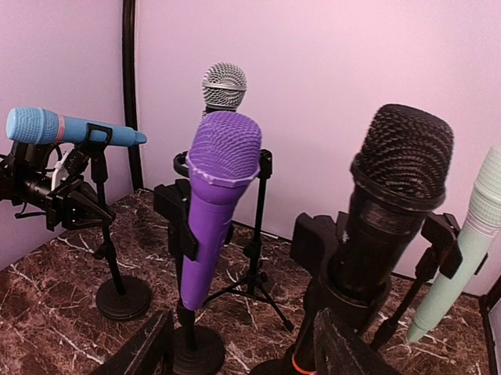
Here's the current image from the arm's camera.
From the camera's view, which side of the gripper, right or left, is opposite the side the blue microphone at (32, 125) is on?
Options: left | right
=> right
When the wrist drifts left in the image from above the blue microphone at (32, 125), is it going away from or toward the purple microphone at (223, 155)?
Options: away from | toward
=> away from
